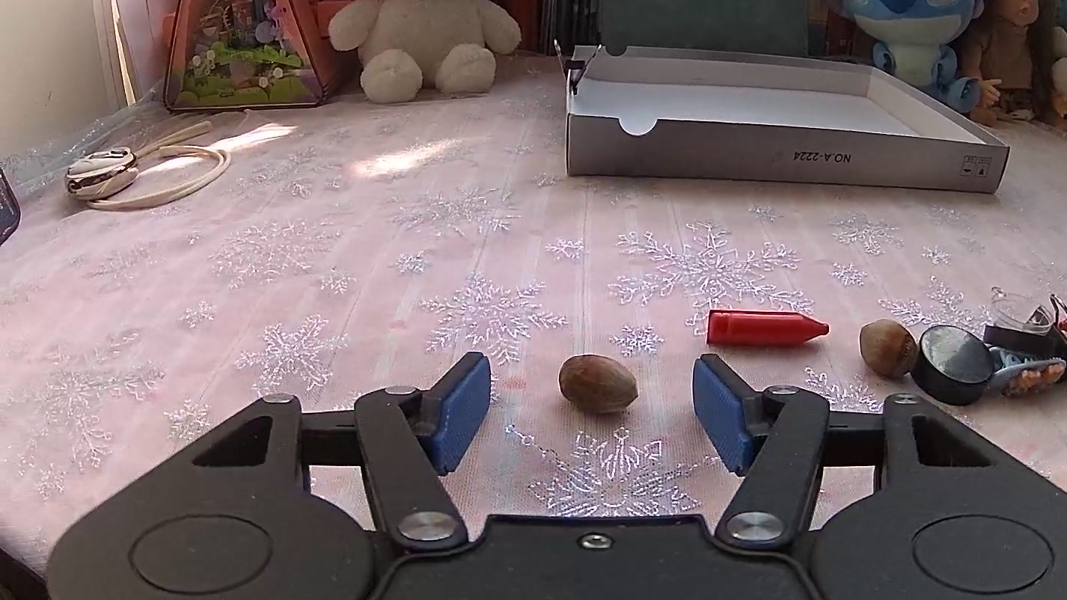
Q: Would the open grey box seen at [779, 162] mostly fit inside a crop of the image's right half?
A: yes
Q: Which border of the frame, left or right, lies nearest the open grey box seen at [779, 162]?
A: right
